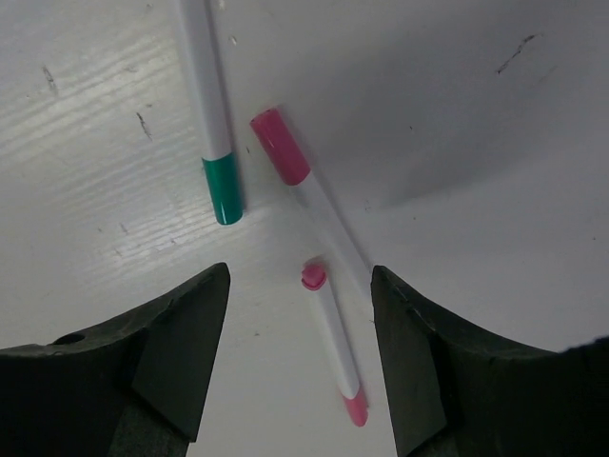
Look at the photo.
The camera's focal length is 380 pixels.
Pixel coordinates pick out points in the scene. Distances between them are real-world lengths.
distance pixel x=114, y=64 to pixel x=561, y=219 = 20.8 cm
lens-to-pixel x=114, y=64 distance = 13.9 cm
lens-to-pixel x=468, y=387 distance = 5.7 cm
